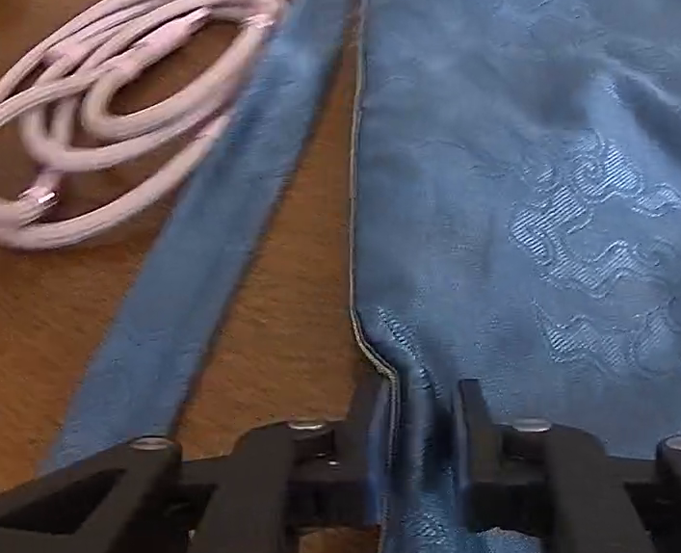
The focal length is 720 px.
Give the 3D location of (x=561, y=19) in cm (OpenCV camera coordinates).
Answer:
(8.4, -9.9, 25.6)

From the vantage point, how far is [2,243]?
0.695 feet

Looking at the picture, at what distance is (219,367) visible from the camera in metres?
0.18

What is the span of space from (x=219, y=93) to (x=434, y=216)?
9.5 centimetres

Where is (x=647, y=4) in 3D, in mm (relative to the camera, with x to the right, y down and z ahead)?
(125, -111, 261)

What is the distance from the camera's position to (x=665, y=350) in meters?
0.17

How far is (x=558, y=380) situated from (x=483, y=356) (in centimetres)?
1.9

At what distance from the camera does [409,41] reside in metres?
0.25

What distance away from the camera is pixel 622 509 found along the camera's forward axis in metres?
0.08

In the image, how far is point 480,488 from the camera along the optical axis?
99mm

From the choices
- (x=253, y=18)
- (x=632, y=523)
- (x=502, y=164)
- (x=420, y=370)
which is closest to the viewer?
(x=632, y=523)

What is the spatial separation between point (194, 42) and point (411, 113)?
11.0 centimetres

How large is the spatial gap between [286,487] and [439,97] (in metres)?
0.16

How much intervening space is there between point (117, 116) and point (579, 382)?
16.8cm

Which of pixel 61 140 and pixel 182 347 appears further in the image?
pixel 61 140

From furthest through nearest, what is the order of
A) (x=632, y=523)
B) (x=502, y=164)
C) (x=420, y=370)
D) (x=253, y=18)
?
1. (x=253, y=18)
2. (x=502, y=164)
3. (x=420, y=370)
4. (x=632, y=523)

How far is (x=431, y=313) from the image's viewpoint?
0.17 m

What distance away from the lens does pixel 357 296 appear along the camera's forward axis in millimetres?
178

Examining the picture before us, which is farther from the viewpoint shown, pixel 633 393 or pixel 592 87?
pixel 592 87

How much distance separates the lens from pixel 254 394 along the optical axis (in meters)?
0.18

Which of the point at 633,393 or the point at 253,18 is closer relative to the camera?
the point at 633,393

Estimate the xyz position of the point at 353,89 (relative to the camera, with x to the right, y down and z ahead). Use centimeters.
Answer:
(0.4, -6.7, 25.4)

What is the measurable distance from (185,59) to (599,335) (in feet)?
0.62
